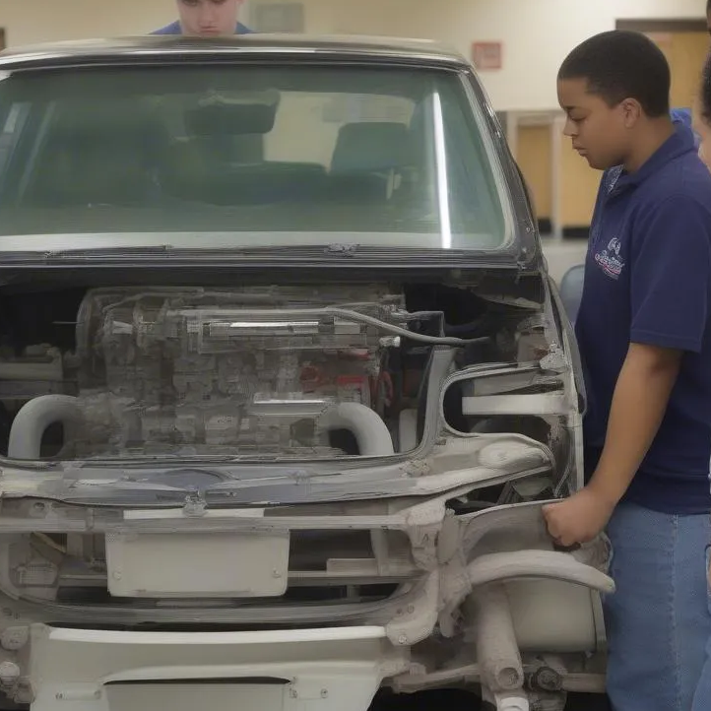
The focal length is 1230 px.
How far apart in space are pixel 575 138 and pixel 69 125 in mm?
1392

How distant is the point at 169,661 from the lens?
90.0 inches

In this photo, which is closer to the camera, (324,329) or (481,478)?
(481,478)

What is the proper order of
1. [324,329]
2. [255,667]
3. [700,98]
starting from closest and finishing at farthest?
[700,98] < [255,667] < [324,329]

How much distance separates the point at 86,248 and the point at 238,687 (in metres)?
1.09

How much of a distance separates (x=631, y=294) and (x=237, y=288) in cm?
100

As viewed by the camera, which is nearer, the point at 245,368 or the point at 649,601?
the point at 649,601

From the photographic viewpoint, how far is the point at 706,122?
6.28ft

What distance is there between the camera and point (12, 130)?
3259mm

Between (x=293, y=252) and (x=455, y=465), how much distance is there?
2.27ft

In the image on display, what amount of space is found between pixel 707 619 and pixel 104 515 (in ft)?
3.72

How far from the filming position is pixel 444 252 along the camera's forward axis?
283 centimetres

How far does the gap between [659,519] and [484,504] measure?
347 millimetres

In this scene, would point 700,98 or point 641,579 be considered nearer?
point 700,98

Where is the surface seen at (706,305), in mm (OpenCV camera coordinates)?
(666, -94, 2353)

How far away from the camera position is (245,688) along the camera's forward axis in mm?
2334

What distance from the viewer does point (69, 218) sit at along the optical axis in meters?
3.02

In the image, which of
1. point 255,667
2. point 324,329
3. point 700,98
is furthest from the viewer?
point 324,329

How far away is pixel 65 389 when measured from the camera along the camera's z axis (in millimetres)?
3188

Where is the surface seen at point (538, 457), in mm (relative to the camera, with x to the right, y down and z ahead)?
(363, 203, 2449)

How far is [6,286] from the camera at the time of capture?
3004mm

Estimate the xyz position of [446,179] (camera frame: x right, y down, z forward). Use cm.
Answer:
(23, -45, 314)

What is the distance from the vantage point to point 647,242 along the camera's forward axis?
2401 mm
